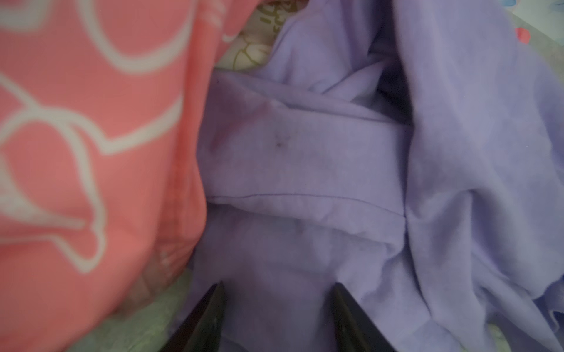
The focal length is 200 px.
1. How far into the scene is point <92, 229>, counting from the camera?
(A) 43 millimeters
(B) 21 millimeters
(A)
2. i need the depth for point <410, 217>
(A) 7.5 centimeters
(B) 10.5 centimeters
(B)
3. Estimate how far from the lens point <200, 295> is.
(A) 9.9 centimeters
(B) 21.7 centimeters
(A)
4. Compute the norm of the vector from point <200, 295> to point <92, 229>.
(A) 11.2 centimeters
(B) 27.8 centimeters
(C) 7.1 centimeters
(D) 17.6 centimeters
(C)
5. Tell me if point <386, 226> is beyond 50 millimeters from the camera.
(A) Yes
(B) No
(A)
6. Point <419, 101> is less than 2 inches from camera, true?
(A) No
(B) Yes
(A)
